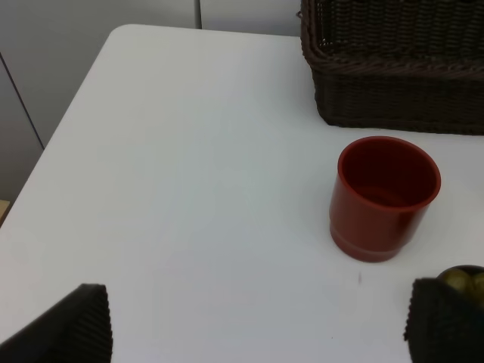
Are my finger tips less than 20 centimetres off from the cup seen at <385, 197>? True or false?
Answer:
False.
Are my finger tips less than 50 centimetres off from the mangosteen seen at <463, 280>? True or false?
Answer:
True.
